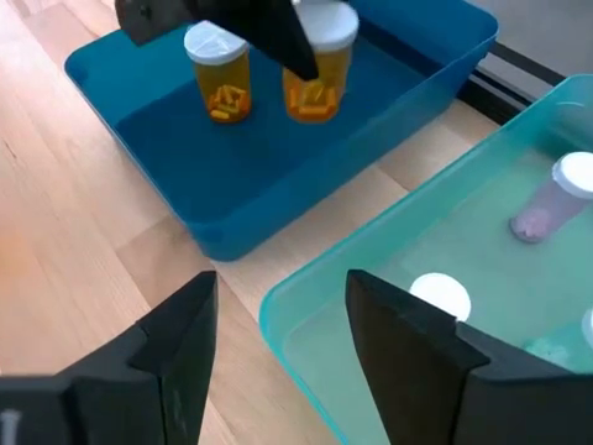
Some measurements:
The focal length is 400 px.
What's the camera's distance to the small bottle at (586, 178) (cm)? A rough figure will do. The camera's distance to the small bottle at (586, 178) comes out to 21 cm.
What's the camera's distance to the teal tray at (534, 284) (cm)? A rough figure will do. The camera's distance to the teal tray at (534, 284) comes out to 24 cm.
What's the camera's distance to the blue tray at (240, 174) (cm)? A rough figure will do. The camera's distance to the blue tray at (240, 174) comes out to 30 cm.
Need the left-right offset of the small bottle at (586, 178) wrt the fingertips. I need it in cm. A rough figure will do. The arm's lateral step to align the jaws with the small bottle at (586, 178) is 17 cm to the right.
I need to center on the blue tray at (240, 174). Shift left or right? Aligning the TCP with the blue tray at (240, 174) requires a shift to the left.
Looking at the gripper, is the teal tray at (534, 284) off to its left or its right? Horizontally, the teal tray at (534, 284) is offset from the gripper to the right.
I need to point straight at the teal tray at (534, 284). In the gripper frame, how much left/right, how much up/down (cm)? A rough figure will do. To line the gripper up with the teal tray at (534, 284) in its own frame, it should move 16 cm to the right and 7 cm down.
